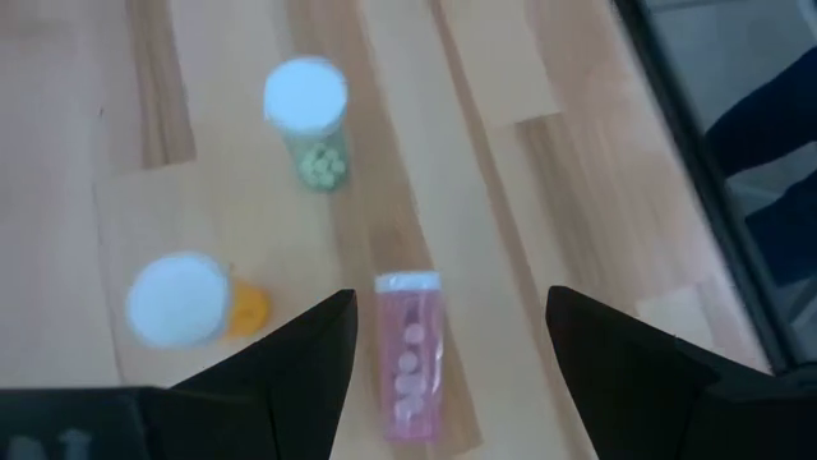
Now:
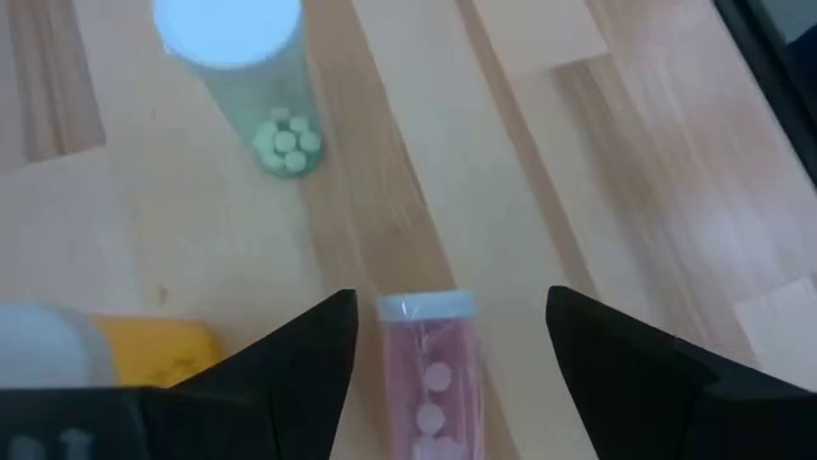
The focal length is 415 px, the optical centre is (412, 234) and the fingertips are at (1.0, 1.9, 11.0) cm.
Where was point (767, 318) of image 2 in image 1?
[661, 312]
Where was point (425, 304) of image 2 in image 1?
[407, 281]
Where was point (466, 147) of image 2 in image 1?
[449, 175]
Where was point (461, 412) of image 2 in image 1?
[427, 356]
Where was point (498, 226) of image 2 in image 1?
[467, 232]
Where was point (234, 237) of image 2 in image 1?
[280, 230]
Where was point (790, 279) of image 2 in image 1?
[682, 285]
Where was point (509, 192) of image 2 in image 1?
[477, 209]
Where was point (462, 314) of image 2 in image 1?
[432, 288]
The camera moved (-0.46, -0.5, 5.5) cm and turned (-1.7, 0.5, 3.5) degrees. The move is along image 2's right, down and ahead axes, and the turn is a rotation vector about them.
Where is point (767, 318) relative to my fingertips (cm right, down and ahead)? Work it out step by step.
Match in image 1: (661, 312)
Lens distortion: small
Without the rotation = (661, 312) rotated by (1.7, -0.5, -3.5) degrees = (659, 284)
Disparity in x = 659 − 767 = -108 px
Pixels from centre = 659 − 412 = 247 px
Depth = (focal length × move right − pixels from centre × move ahead) / disparity = (415 × (-0.46) − 247 × 5.5) / (-108) = (-190.9 − 1358.5) / (-108) = -1549.4 / (-108) = 14.3 cm
Right of the camera ≈ 12.4 cm
Down from the camera ≈ 3.0 cm
Offset = (right, down, depth) − fingertips = (12.4, 3.0, 14.3) − (1.0, 1.9, 11.0) = (11.4, 1.1, 3.3) cm
Would the fingertips close on that exact spot? no
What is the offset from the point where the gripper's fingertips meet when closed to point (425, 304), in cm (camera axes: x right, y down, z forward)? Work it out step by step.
Match in image 1: (407, 281)
Lens distortion: small
Without the rotation = (407, 281) rotated by (1.7, -0.5, -3.5) degrees = (406, 269)
Disparity in y = 269 − 304 = -35 px
Pixels from centre = 269 − 234 = 35 px
Depth = (focal length × move down − pixels from centre × move ahead) / disparity = (415 × (-0.5) − 35 × 5.5) / (-35) = (-207.5 − 192.5) / (-35) = -400 / (-35) = 11.4 cm
Right of the camera = (x − centre x) × depth / focal length = (425 − 412) × 11.4 / 415 = 0.4 cm
Down from the camera = (y − centre y) × depth / focal length = (304 − 234) × 11.4 / 415 = 1.9 cm
Offset = (right, down, depth) − fingertips = (0.4, 1.9, 11.4) − (1.0, 1.9, 11.0) = (-0.6, 0.0, 0.4) cm
Would the fingertips close on that exact spot? yes
